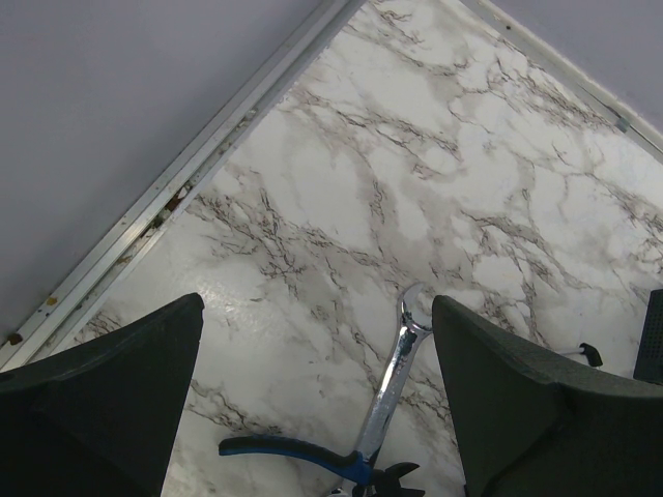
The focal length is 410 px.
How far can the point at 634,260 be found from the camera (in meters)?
0.43

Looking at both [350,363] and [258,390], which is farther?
[350,363]

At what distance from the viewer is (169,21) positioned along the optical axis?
0.859 feet

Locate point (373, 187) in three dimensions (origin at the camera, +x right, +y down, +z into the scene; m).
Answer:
(0.035, -0.060, 0.372)

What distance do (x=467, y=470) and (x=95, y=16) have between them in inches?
10.52

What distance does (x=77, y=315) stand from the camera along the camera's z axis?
305 millimetres

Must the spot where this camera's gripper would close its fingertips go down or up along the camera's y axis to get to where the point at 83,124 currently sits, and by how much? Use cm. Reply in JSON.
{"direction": "up", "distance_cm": 9.9}

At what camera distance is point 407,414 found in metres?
0.34

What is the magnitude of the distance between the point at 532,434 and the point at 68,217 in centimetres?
31.8

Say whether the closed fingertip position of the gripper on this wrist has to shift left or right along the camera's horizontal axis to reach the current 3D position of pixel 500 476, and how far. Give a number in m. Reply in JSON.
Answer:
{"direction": "right", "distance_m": 0.043}

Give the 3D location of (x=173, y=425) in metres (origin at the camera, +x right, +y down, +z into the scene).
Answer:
(-0.049, 0.052, 0.122)

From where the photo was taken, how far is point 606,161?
452mm

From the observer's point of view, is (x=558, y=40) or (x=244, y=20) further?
(x=558, y=40)

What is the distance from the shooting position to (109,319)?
0.977 feet

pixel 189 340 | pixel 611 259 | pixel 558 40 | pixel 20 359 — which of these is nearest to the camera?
pixel 189 340

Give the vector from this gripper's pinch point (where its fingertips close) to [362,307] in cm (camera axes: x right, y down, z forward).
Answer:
(3.0, 2.7, 19.5)

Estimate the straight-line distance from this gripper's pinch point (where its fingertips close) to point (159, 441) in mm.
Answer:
66

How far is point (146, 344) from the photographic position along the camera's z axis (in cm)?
10.5

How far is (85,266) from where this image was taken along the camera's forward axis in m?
0.32

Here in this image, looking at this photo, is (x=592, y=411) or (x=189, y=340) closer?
(x=592, y=411)

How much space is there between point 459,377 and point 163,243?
26.8 centimetres

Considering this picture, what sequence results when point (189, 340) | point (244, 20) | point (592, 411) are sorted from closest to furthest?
point (592, 411), point (189, 340), point (244, 20)

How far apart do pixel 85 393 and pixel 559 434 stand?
8.7cm

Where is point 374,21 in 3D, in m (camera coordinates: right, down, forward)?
(0.041, -0.238, 0.413)

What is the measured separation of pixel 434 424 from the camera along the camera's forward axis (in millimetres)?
339

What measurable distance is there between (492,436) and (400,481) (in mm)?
268

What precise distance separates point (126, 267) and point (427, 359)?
0.843 ft
